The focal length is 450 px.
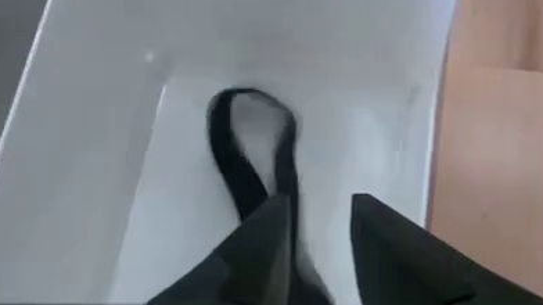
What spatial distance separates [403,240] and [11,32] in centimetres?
163.5

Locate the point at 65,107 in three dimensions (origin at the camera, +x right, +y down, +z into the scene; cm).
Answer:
(-7.7, -1.7, 17.0)

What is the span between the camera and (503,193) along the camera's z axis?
0.606ft

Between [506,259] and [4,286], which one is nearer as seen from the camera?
[4,286]

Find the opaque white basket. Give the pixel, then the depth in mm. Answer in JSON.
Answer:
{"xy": [89, 164], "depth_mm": 188}

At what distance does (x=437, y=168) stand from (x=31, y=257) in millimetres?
164

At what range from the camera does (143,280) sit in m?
0.206

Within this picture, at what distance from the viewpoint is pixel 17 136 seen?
0.151m

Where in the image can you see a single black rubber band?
(247, 149)

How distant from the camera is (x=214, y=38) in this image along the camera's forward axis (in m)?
0.213

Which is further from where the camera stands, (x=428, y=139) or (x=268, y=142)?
(x=268, y=142)

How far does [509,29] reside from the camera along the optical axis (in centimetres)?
20.1

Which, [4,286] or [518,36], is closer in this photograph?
[4,286]

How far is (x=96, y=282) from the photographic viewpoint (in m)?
0.200

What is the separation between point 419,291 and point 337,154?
0.135 m

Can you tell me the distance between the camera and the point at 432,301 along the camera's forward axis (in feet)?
0.202

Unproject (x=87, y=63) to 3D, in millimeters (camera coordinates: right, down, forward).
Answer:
(-73, -35, 178)

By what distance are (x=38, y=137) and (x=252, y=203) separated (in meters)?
0.087

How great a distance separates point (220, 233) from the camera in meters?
0.201
